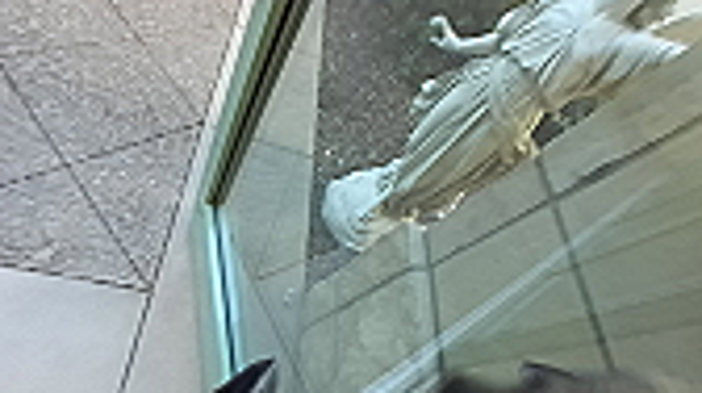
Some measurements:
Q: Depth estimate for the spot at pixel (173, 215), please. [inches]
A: 50.0 in.
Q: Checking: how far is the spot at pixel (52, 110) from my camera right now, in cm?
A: 129.0 cm.
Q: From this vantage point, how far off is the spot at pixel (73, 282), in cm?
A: 105.5 cm.
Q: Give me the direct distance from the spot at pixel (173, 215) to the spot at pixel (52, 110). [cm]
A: 55.6 cm.
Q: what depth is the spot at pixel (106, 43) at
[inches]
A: 60.3 in.
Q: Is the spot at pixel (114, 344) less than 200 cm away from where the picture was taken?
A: Yes.
